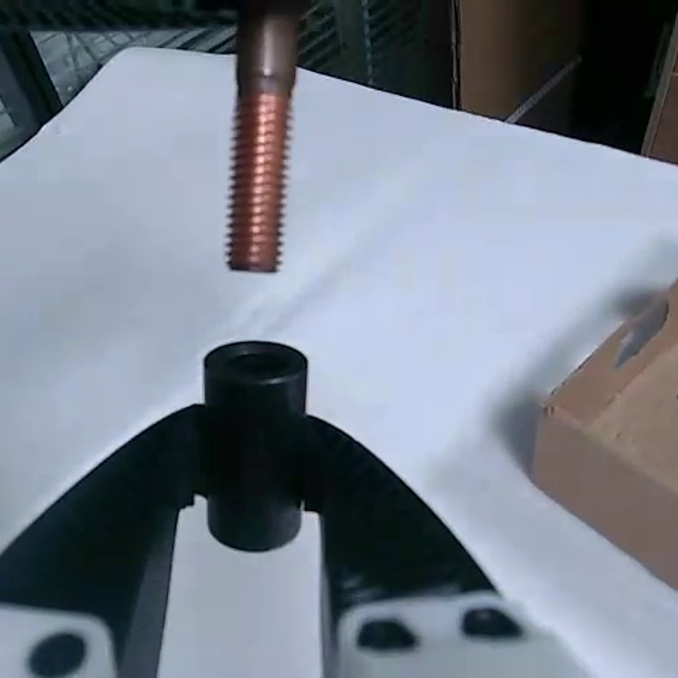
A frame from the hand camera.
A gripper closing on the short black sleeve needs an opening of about 1 inch.
